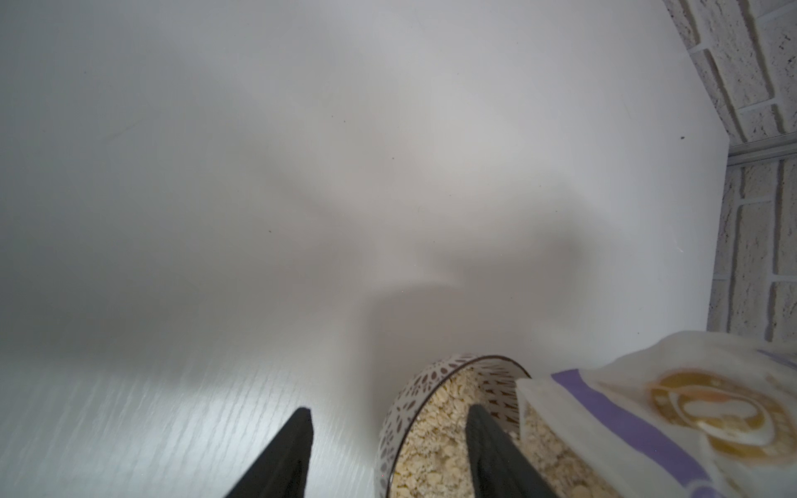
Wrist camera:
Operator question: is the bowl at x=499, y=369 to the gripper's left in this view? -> no
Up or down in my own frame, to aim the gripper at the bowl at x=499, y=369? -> down
